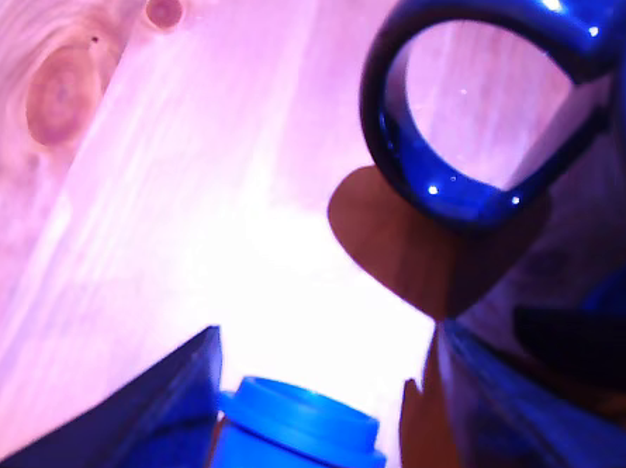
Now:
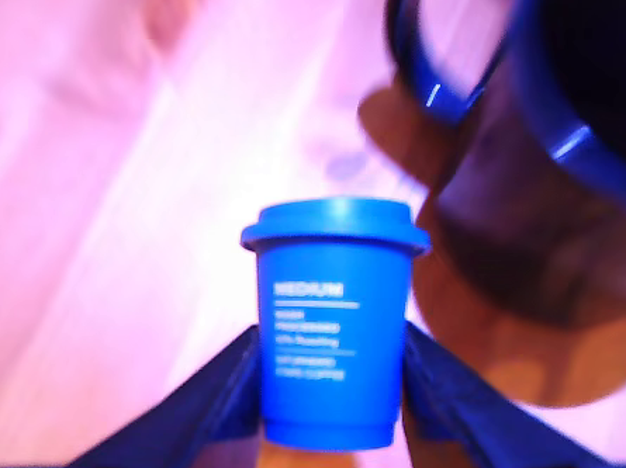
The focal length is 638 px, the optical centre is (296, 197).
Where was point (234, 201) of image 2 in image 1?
hidden
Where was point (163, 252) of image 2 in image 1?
hidden
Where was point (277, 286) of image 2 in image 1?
moved
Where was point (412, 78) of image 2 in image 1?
[404, 175]
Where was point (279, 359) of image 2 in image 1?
moved
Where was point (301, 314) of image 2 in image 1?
moved
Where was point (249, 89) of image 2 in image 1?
[180, 195]
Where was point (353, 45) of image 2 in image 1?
[313, 124]
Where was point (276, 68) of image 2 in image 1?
[213, 163]
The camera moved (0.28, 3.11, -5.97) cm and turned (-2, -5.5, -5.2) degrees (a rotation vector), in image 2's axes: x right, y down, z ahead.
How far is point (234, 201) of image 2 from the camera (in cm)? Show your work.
In image 1: hidden, so can't triangulate
Depth ≈ 22.0 cm
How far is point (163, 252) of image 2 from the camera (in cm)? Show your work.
In image 1: hidden, so can't triangulate
Depth ≈ 21.4 cm
